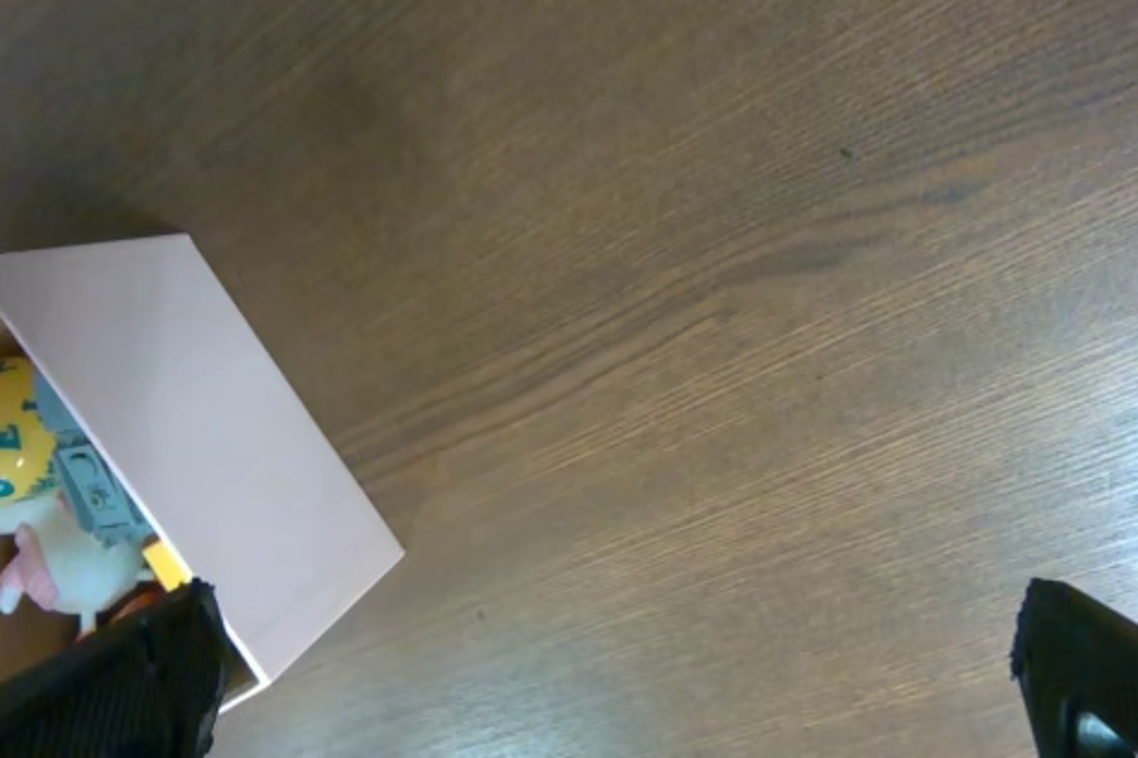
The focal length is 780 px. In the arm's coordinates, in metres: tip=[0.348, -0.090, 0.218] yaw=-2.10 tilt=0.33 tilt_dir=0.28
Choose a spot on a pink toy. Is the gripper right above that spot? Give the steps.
Pink toy: at (73, 574)
Where the gripper would land: (744, 319)
Offset right in the picture ~ -0.317 m
Offset up in the picture ~ -0.135 m
Picture right, in the arm's axes = (cos(yaw), sin(yaw)) = (cos(-2.10), sin(-2.10)) = (-0.505, -0.863)
Picture up, in the arm's axes = (-sin(yaw), cos(yaw)) = (0.863, -0.505)
Move = offset right * picture right + offset up * picture up = -0.317 * (-0.505, -0.863) + (-0.135) * (0.863, -0.505) = (0.044, 0.342) m
Target = tip + move = (0.348, -0.090) + (0.044, 0.342) = (0.392, 0.252) m
Length of the move = sqrt(0.044**2 + 0.342**2) = 0.345 m
Lined up (within 0.02 m)? 0.345 >= 0.02, so no
